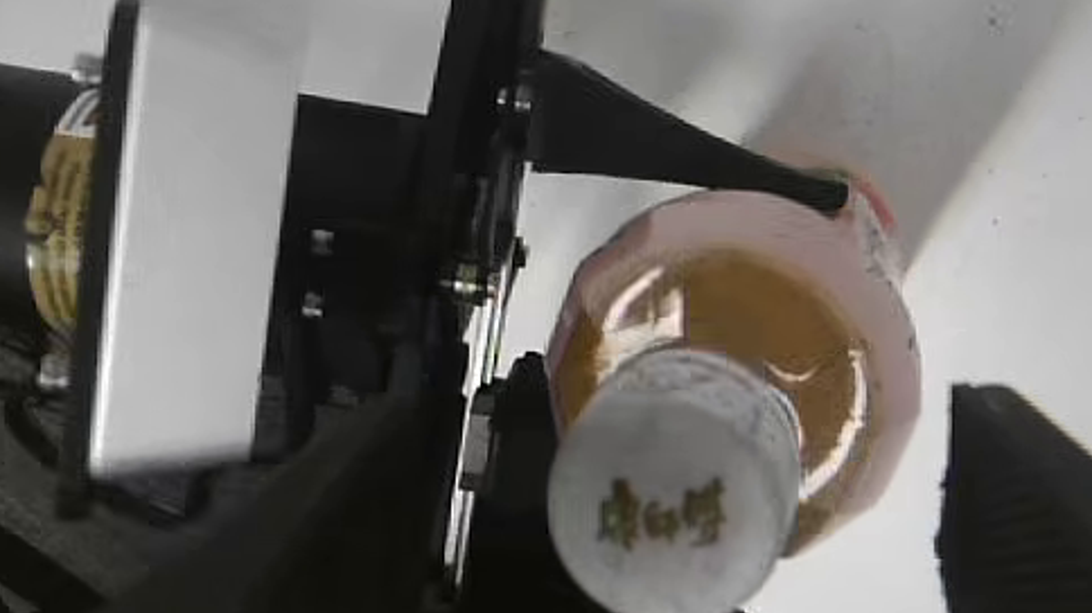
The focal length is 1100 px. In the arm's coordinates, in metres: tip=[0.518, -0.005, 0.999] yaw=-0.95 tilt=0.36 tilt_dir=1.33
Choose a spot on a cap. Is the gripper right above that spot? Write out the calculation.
Cap: at (671, 514)
Spot straight below the gripper: (696, 455)
Offset right in the picture ≈ -0.002 m
Offset up in the picture ≈ -0.007 m
Picture right, in the arm's axes = (cos(yaw), sin(yaw)) = (cos(-0.95), sin(-0.95)) = (0.582, -0.813)
Picture up, in the arm's axes = (-sin(yaw), cos(yaw)) = (0.813, 0.582)
Move = offset right * picture right + offset up * picture up = -0.002 * (0.582, -0.813) + (-0.007) * (0.813, 0.582) = (-0.007, -0.002) m
New position = tip + move = (0.518, -0.005) + (-0.007, -0.002) = (0.511, -0.007) m
Length of the move = sqrt((-0.007)^2 + (-0.002)^2) = 0.007 m
Lined up (within 0.02 m)? 0.007 < 0.02, so yes
